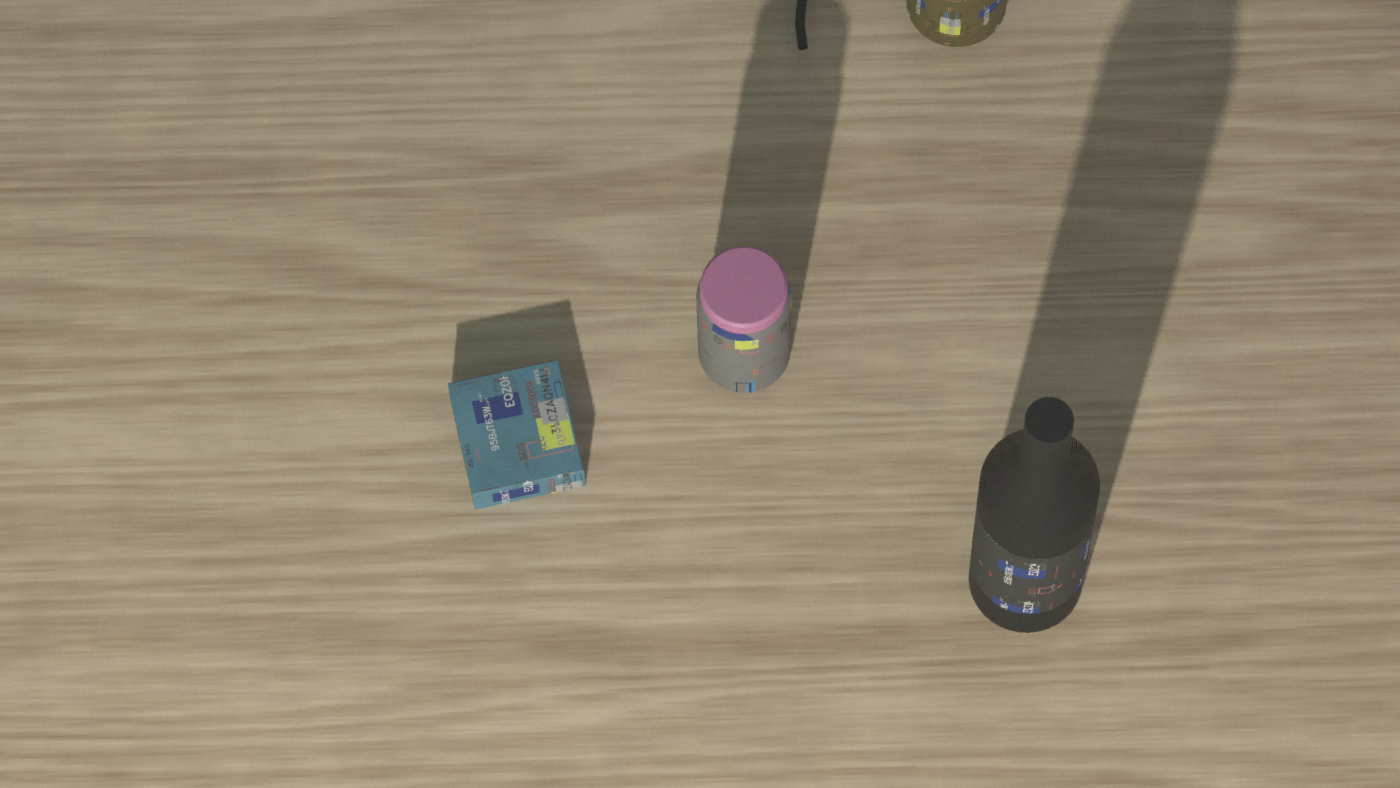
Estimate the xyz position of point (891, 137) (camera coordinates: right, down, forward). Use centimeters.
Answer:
(13.2, -17.6, 347.2)

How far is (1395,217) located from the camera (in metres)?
3.446

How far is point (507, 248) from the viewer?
11.306 feet

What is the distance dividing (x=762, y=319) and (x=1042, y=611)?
26.5 centimetres

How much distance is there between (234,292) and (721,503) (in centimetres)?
36.5

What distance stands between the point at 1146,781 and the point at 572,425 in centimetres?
44.7

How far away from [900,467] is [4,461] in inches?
23.69

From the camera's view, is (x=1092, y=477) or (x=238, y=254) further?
(x=238, y=254)

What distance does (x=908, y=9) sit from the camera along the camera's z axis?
3.492m

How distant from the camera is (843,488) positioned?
338.1 cm

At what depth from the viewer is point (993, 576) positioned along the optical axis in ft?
10.716

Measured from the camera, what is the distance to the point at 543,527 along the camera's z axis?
3374mm

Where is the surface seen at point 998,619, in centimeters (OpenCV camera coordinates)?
(19.7, 14.9, 333.4)

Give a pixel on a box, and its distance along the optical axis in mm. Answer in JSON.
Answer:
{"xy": [516, 434], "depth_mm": 3365}

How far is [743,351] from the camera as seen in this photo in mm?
3329

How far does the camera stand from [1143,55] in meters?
3.491

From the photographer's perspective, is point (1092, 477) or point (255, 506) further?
point (255, 506)
